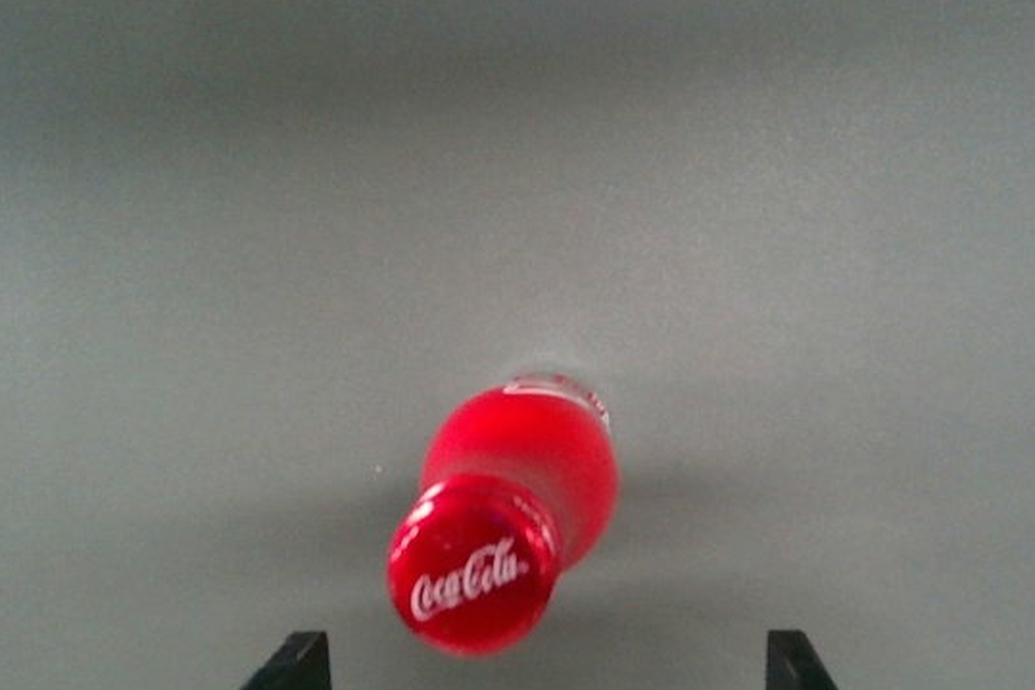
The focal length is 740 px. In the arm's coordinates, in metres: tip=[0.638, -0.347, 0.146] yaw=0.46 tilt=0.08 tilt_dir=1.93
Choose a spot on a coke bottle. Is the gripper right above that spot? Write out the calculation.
Coke bottle: pixel (509, 533)
Going straight down, the gripper lands at: (540, 643)
Error right in the picture ≈ -0.006 m
Error up in the picture ≈ 0.024 m
Picture right, in the arm's axes = (cos(yaw), sin(yaw)) = (cos(0.46), sin(0.46)) = (0.896, 0.444)
Picture up, in the arm's axes = (-sin(yaw), cos(yaw)) = (-0.444, 0.896)
Move = error right × picture right + error up × picture up = -0.006 × (0.896, 0.444) + 0.024 × (-0.444, 0.896) = (-0.016, 0.019) m
Target = tip + move = (0.638, -0.347) + (-0.016, 0.019) = (0.622, -0.328) m
Length of the move = √((-0.016)² + 0.019²) = 0.025 m
Lined up (within 0.02 m)? 0.025 ≥ 0.02, so no
